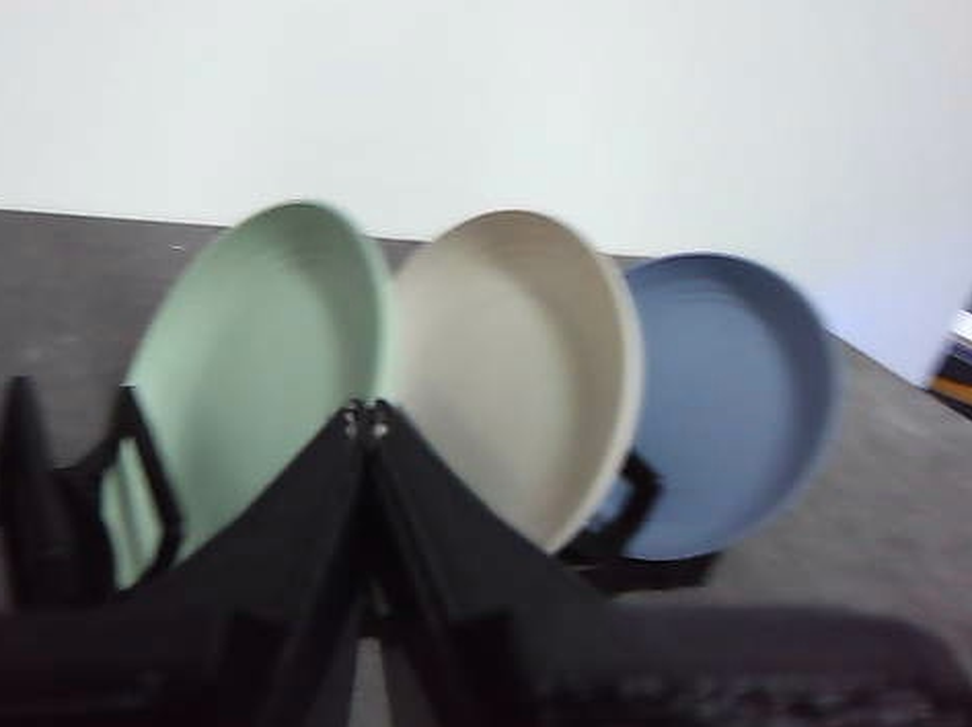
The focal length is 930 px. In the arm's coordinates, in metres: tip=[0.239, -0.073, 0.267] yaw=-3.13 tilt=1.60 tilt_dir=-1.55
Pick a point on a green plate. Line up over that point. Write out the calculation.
Green plate: pixel (259, 343)
Where the gripper would land: below the picture
Error right in the picture ≈ -0.016 m
Error up in the picture ≈ 0.307 m
Picture right, in the arm's axes = (cos(yaw), sin(yaw)) = (cos(-3.13), sin(-3.13)) = (-1.000, -0.012)
Picture up, in the arm's axes = (-sin(yaw), cos(yaw)) = (0.012, -1.000)
Move = error right · picture right + error up · picture up = -0.016 · (-1.000, -0.012) + 0.307 · (0.012, -1.000) = (0.020, -0.307) m
New position = tip + move = (0.239, -0.073) + (0.020, -0.307) = (0.259, -0.380) m
Distance to move = √(0.020² + (-0.307)²) = 0.308 m
Already lined up (within 0.02 m)? 0.308 ≥ 0.02, so no
